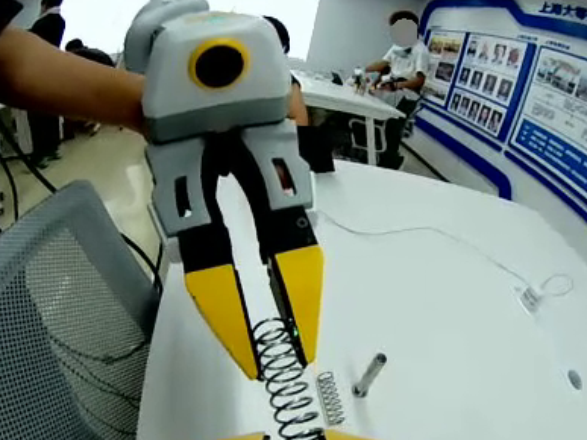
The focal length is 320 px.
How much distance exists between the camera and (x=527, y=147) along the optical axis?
2182 mm

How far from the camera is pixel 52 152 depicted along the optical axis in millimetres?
2629

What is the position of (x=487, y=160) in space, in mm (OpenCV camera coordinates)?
(1890, -680, 2721)

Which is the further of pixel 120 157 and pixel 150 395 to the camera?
pixel 120 157

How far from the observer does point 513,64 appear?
226.0cm

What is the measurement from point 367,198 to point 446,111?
3497 mm

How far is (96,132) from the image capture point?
10.975 ft

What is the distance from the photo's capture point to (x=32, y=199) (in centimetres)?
190.9

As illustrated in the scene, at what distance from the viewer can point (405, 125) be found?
2.695 metres

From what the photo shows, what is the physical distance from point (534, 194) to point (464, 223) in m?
2.132

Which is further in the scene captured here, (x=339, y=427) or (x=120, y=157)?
(x=120, y=157)

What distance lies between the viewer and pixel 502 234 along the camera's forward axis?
68.9cm

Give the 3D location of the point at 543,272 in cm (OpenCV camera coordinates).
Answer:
(59.1, 9.0, 58.0)

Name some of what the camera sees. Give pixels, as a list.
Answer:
- spring [281, 381]
- mesh chair [32, 363]

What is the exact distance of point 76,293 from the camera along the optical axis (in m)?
0.248

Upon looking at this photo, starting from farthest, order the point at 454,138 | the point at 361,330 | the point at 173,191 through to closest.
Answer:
1. the point at 454,138
2. the point at 361,330
3. the point at 173,191

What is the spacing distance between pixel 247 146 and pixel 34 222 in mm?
198

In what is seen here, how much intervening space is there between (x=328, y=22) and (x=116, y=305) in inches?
187.80
